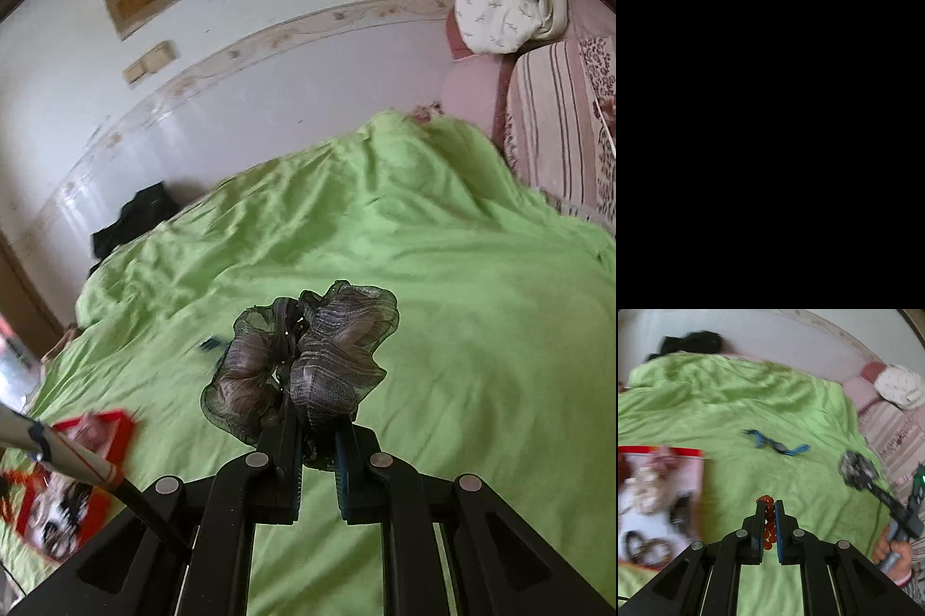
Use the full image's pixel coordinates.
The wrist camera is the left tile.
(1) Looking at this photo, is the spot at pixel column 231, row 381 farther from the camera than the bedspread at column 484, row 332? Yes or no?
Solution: no
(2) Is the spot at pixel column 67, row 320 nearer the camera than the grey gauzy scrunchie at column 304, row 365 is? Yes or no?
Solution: no
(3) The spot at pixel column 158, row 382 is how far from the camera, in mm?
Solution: 403 mm.
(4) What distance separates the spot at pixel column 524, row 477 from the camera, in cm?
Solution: Depth: 13.1 cm.
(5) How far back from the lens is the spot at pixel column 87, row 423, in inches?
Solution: I'd say 13.0 in.
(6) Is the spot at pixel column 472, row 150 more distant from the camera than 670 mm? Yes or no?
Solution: no
